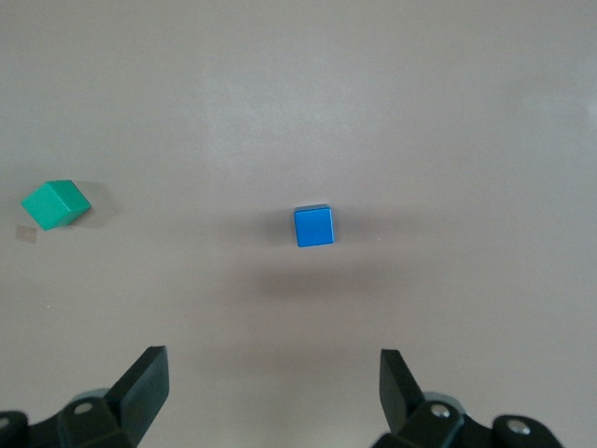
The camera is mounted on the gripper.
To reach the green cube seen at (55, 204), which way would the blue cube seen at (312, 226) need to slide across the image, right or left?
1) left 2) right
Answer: 1
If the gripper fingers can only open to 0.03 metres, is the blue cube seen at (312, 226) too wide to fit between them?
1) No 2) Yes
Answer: 2
